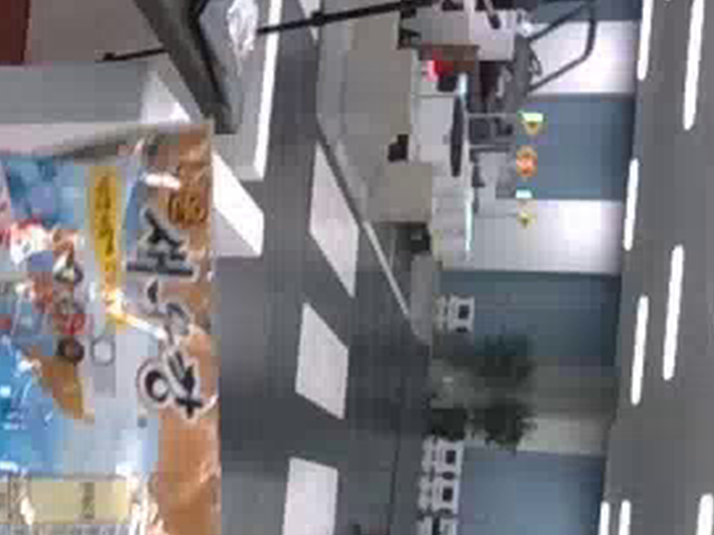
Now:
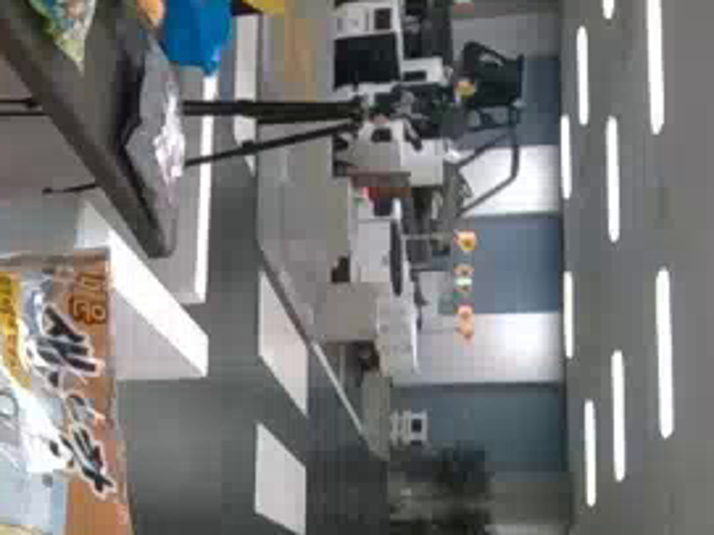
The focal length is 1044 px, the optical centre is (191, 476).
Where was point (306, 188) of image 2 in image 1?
[369, 57]
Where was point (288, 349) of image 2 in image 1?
[339, 227]
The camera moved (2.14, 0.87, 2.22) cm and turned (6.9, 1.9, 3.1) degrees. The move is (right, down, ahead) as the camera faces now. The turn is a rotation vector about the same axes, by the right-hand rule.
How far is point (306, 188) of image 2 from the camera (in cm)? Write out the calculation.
In image 1: (369, 57)
Lens distortion: small
Without the rotation = (369, 57) rotated by (-6.9, -1.9, -3.1) degrees = (309, 191)
Shift in x = 309 - 306 = 3 px, too small to triangulate
Estimated depth ≈ 603.5 cm
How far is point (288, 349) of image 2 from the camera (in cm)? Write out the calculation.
In image 1: (339, 227)
Lens distortion: small
Without the rotation = (339, 227) rotated by (-6.9, -1.9, -3.1) degrees = (291, 351)
Shift in x = 291 - 288 = 3 px, too small to triangulate
Estimated depth ≈ 605.6 cm
